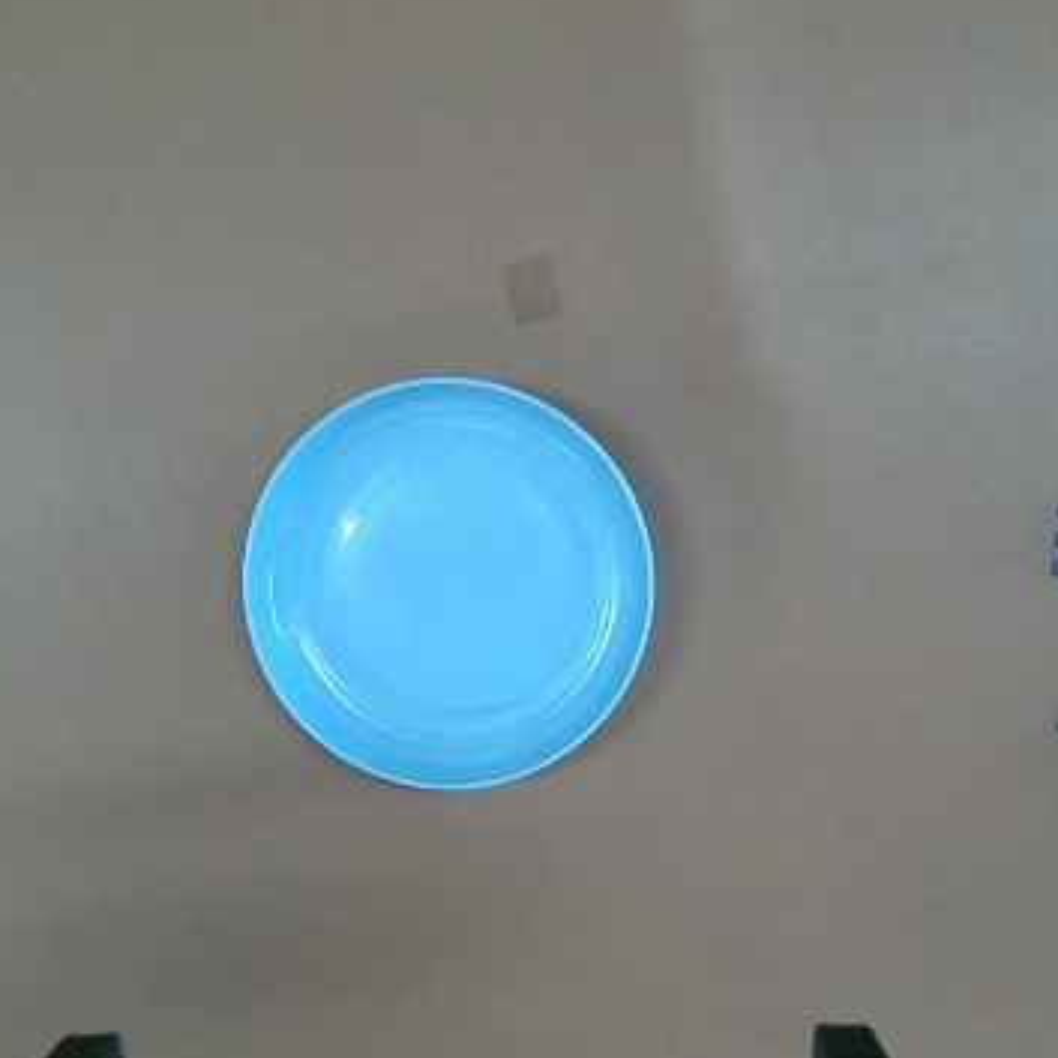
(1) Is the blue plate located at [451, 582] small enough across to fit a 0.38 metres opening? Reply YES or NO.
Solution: YES
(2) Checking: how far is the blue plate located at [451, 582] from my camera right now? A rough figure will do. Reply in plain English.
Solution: The camera is separated from the blue plate located at [451, 582] by 0.57 metres.
